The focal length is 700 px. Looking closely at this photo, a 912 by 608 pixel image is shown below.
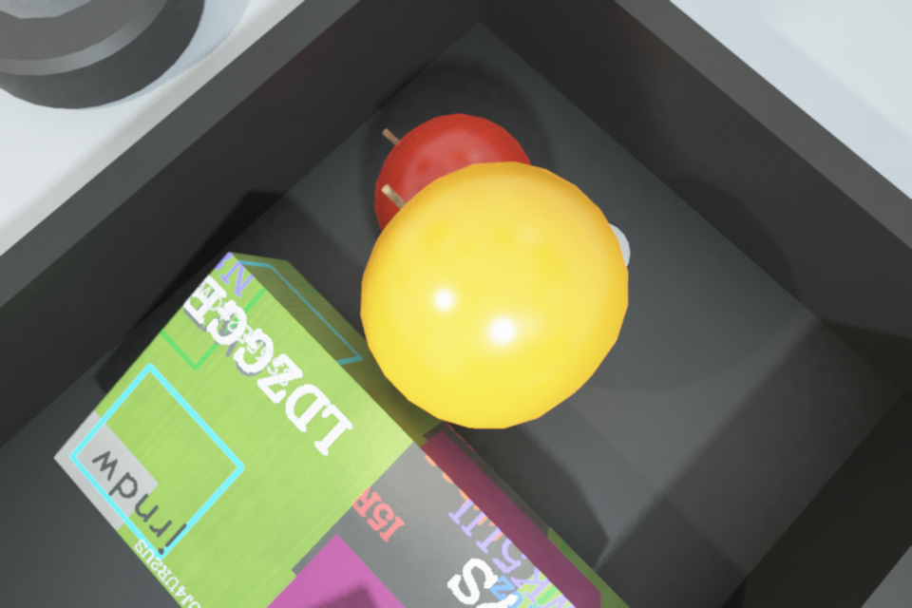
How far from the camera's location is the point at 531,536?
0.715ft

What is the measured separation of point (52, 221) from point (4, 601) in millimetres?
148

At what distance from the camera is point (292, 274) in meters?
0.25

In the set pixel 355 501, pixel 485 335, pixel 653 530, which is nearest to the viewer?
pixel 485 335

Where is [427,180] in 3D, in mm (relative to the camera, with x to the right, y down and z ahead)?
(-10, -41, 234)

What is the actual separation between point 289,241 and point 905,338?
23.5 cm

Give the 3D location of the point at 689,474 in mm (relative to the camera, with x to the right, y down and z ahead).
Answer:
(89, 65, 270)

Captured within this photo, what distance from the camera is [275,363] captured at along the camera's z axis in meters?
0.22

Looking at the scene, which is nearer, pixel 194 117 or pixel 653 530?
pixel 194 117

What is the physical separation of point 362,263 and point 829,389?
192 mm

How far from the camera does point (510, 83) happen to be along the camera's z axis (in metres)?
0.31

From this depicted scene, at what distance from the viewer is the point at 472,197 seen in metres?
0.18

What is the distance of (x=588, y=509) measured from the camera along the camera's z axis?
267 mm

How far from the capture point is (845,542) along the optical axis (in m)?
0.22

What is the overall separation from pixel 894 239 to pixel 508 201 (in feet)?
0.42

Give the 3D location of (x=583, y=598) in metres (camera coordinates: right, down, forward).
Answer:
(0.038, 0.087, 0.209)

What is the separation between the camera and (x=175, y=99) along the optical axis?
0.31 metres

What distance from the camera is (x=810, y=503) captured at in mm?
267

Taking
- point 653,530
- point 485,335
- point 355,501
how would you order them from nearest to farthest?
point 485,335 < point 355,501 < point 653,530

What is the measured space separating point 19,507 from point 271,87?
18.5 cm

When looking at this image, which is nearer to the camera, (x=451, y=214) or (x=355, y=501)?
(x=451, y=214)

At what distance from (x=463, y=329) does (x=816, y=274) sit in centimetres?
16.2
